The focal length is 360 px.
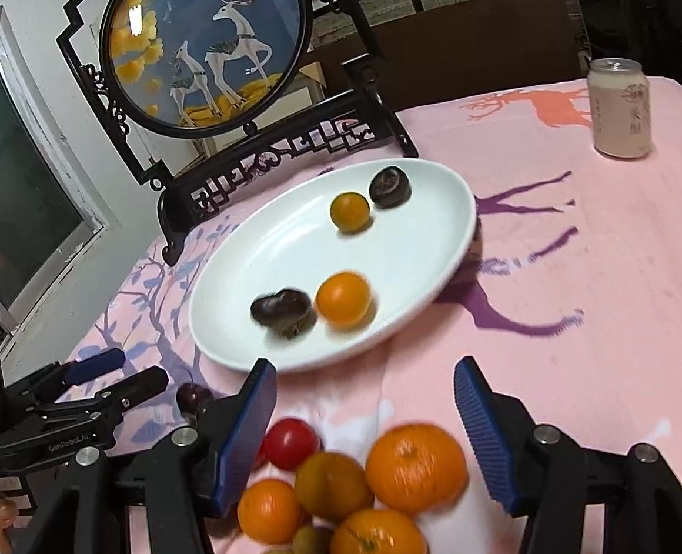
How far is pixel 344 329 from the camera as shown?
0.243 meters

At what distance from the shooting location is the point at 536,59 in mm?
788

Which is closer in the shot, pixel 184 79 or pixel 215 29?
pixel 215 29

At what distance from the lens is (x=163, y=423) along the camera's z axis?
255 millimetres

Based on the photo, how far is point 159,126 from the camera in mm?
436

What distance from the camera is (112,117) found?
1.409 ft

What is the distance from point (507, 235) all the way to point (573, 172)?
10.8 centimetres

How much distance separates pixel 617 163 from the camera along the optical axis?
248mm

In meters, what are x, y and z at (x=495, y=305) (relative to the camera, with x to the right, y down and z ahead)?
(0.096, 0.018, 0.212)

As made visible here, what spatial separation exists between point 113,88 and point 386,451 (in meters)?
0.549

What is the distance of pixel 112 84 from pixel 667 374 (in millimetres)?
648

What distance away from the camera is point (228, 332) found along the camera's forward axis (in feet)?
0.954

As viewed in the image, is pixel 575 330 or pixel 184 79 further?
pixel 184 79

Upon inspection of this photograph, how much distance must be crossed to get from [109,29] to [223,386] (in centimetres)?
49.5

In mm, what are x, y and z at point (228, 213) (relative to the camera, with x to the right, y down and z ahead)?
(-170, -95, 520)

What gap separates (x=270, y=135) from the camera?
1.532 feet

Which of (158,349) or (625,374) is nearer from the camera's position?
(625,374)

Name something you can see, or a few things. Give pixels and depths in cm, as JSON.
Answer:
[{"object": "white plate", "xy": [278, 265], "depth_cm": 34.5}, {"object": "pink drink can", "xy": [621, 107], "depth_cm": 21.8}]
